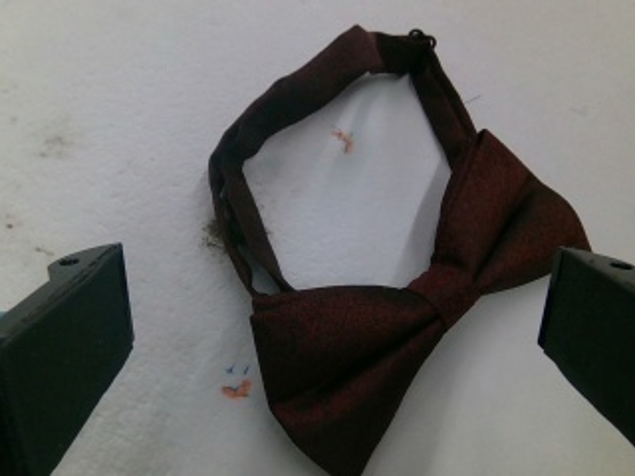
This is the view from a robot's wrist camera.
camera-to-pixel (161,28) distance:
17.7 cm.
estimated depth of pixel (630,324):
7.7 cm.
pixel (288,183) z distance from camera:
16.1 cm.
